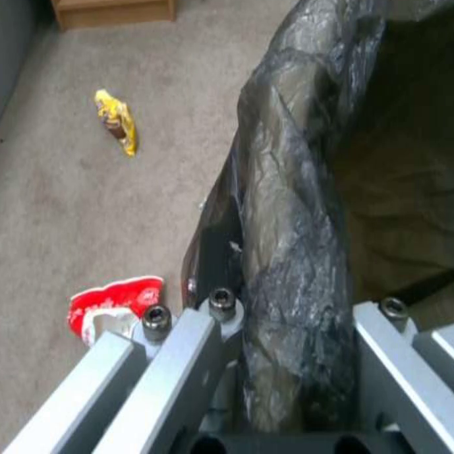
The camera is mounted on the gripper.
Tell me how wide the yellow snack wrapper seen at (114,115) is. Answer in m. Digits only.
0.064
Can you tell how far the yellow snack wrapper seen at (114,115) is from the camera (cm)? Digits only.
81.3
